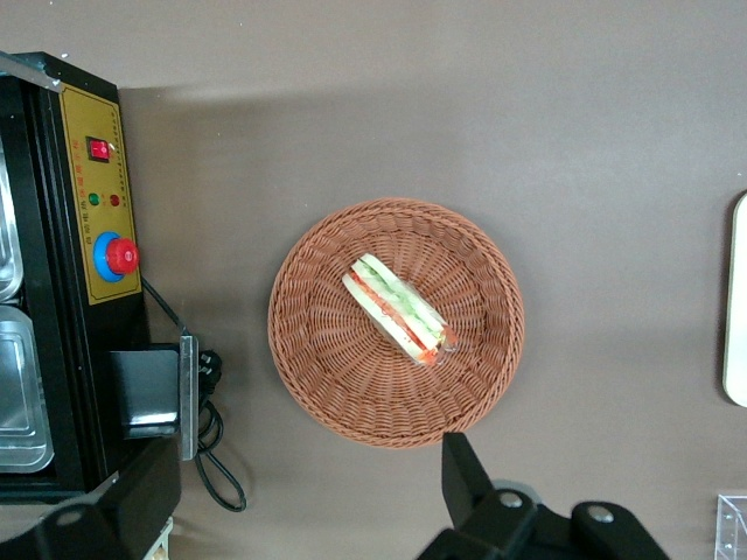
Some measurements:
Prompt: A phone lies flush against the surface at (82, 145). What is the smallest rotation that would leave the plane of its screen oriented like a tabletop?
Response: 87°.

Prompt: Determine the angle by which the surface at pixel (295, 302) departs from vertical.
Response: 31°.

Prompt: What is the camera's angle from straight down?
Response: 9°.

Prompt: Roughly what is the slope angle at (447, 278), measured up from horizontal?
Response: 2°.

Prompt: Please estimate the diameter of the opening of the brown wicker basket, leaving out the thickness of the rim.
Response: 0.27m.

